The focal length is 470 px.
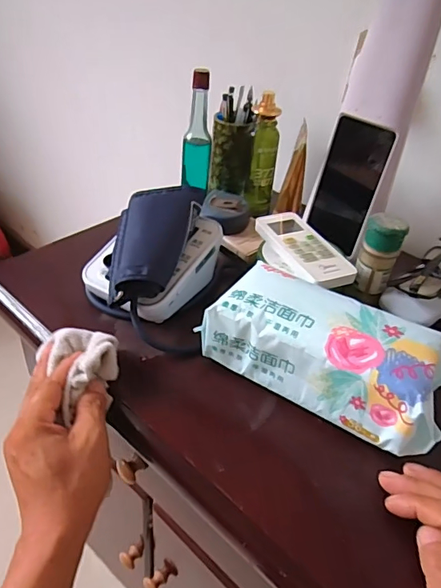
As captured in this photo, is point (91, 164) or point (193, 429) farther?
point (91, 164)

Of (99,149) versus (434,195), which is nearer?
(434,195)

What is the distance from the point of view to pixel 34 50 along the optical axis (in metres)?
1.10

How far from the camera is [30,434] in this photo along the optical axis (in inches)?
13.87

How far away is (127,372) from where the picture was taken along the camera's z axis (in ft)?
1.42

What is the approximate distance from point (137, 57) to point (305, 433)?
867 millimetres

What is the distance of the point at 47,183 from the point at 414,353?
1225mm

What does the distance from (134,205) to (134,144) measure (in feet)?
2.01

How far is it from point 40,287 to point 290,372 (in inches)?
11.70

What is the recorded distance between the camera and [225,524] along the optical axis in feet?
1.15

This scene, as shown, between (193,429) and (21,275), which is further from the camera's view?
(21,275)

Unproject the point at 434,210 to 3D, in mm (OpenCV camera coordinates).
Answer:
(277, -107, 603)

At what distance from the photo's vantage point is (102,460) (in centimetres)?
36.0

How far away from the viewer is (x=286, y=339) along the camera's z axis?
1.276 feet

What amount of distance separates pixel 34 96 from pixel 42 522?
3.660ft

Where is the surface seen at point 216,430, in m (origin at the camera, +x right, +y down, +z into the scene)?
(-0.003, 0.116, 0.397)

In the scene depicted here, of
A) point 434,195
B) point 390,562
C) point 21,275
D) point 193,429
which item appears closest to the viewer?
point 390,562

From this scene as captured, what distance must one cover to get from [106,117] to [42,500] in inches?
36.32

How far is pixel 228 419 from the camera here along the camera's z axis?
407 millimetres

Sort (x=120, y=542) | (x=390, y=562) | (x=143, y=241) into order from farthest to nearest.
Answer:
(x=120, y=542) → (x=143, y=241) → (x=390, y=562)

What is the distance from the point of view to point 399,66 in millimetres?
438

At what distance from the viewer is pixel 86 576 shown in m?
0.92

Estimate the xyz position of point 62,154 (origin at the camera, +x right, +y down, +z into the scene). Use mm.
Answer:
(-414, -367, 1224)
